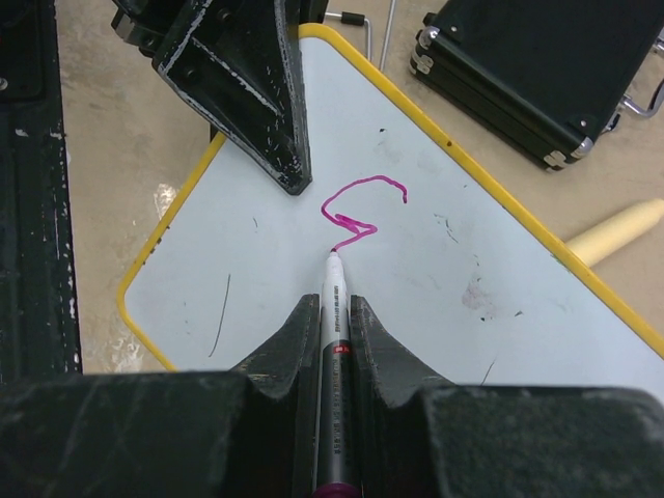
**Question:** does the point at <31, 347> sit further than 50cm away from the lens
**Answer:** No

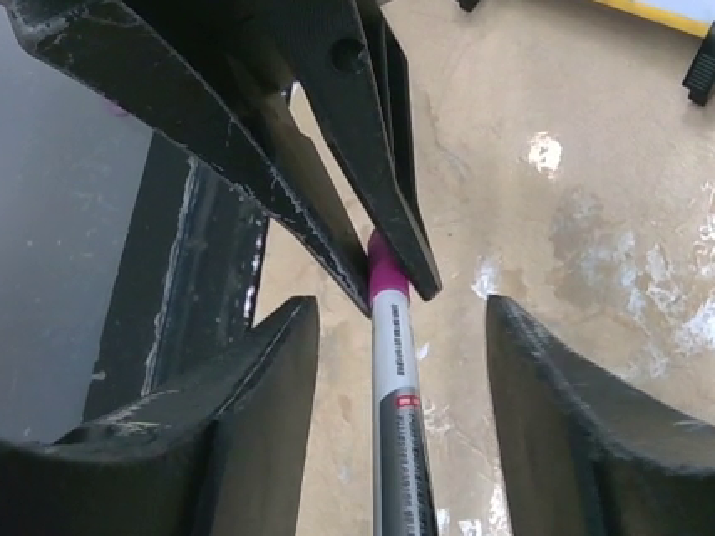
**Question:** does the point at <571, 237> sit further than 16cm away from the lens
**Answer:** Yes

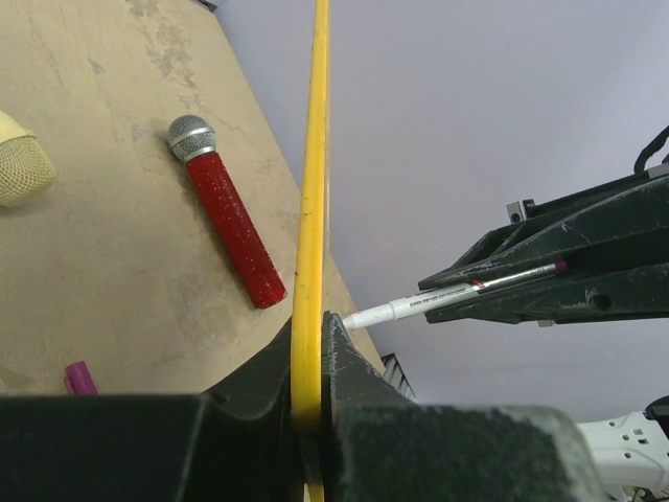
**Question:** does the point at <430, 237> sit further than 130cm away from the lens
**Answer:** No

